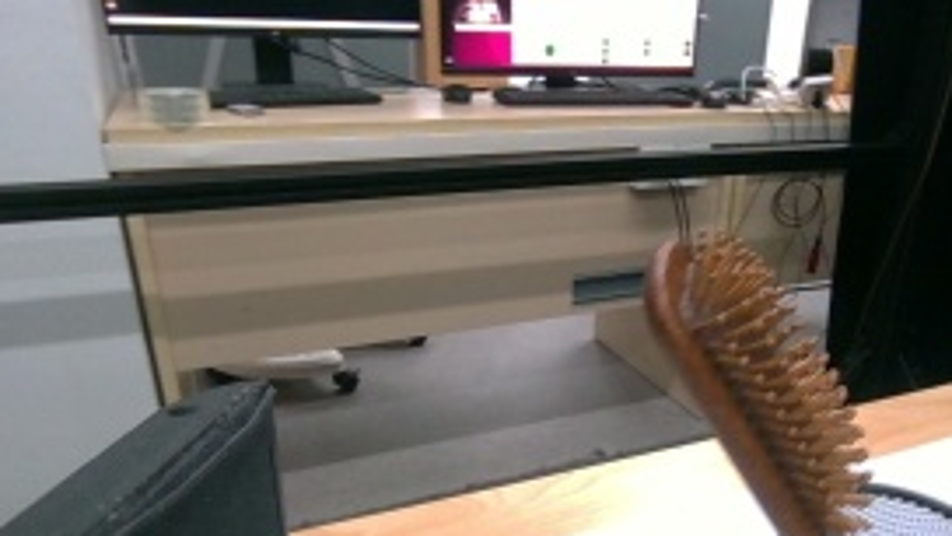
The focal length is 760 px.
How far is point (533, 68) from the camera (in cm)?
171.9
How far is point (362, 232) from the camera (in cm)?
138.1
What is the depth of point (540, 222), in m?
1.519
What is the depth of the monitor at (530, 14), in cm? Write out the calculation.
Physical size ~ 60.9 cm
Endpoints: (439, 14), (698, 14)
Apparent size = 698 - 439 = 259 px
Depth = focal length * physical size / apparent size = 760 * 60.9 / 259 = 178.7 cm
